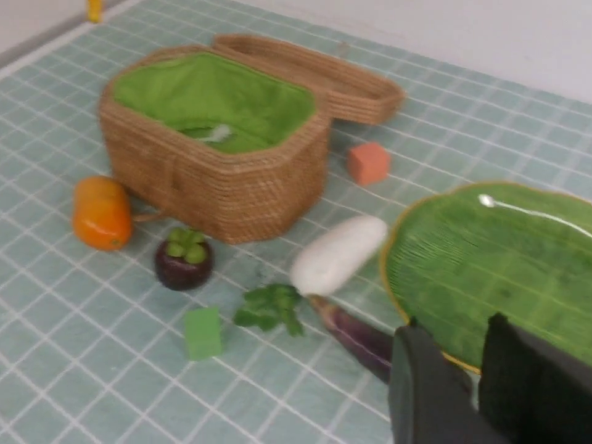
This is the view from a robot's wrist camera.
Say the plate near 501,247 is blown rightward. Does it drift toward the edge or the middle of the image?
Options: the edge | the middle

the edge

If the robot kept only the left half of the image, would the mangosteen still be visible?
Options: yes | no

yes

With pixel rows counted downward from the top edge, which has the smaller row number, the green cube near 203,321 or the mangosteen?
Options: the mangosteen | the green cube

the mangosteen

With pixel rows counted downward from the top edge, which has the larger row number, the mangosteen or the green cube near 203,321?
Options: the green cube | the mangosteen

the green cube

